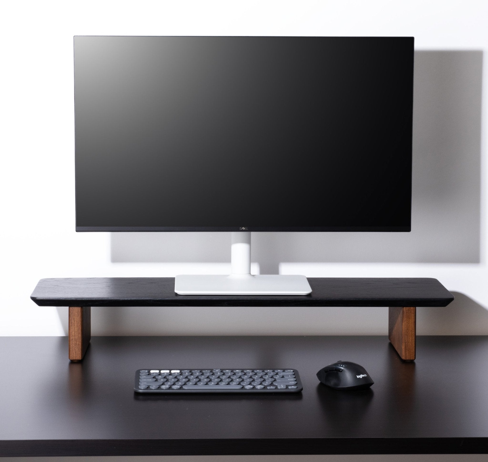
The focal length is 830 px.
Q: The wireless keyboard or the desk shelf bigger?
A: the desk shelf
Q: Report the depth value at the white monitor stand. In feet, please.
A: 5.1 ft
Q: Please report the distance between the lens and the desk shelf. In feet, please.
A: 4.9 ft
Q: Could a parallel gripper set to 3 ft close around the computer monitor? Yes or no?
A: yes
